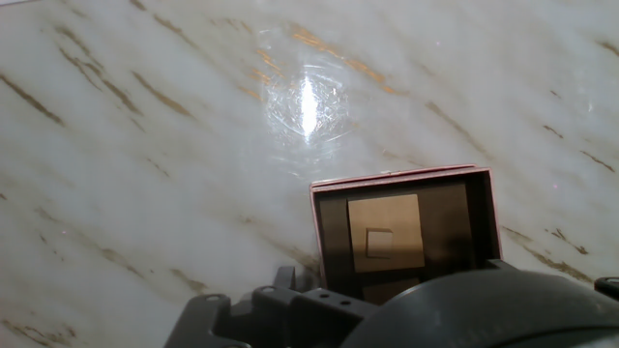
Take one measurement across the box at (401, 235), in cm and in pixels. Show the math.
True size: about 14.6 cm
Opposite edges: (320, 246), (496, 223)
Size in pixels = sqrt((496 - 320)^2 + (246 - 223)^2) = 177 px
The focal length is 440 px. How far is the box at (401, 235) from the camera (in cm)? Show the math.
Distance = focal length * true size / size in pixels = 440 * 14.6 / 177 = 36.3 cm
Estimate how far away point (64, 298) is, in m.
0.430
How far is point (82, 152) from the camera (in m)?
0.428
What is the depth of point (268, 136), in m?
0.427
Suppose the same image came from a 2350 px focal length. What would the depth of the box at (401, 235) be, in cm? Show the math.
Distance = focal length * true size / size in pixels = 2350 * 14.6 / 177 = 193.8 cm
